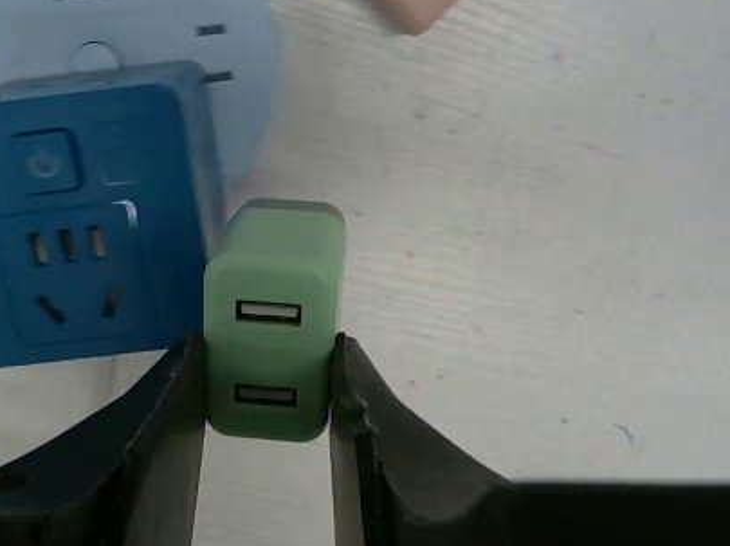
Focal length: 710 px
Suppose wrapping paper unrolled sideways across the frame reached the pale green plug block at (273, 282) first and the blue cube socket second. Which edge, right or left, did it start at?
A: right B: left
A

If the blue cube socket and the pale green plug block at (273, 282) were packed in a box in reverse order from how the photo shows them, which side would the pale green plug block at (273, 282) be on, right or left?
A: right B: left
B

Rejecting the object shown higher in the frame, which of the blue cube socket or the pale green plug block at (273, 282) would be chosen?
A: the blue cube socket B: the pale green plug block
B

